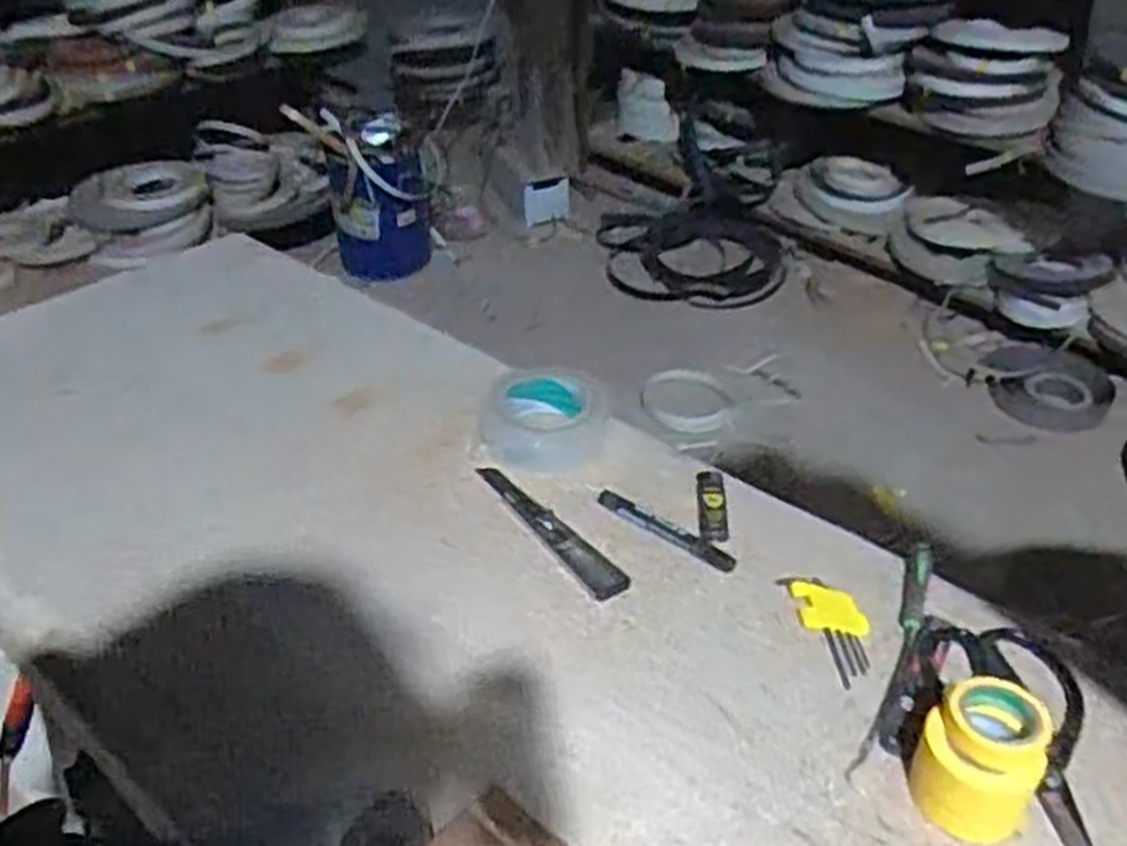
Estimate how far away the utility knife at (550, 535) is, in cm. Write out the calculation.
Opposite edges: (490, 467), (618, 595)
Actual size across the view ≈ 15.1 cm
Apparent size = sqrt((618 - 490)^2 + (595 - 467)^2) = 181 px
Focal length ≈ 990 px
Distance = focal length * actual size / apparent size = 990 * 15.1 / 181 = 82.6 cm
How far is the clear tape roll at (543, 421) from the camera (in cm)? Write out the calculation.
Opposite edges: (479, 421), (608, 421)
Actual size across the view ≈ 11.9 cm
Apparent size = 608 - 479 = 129 px
Distance = focal length * actual size / apparent size = 990 * 11.9 / 129 = 91.3 cm
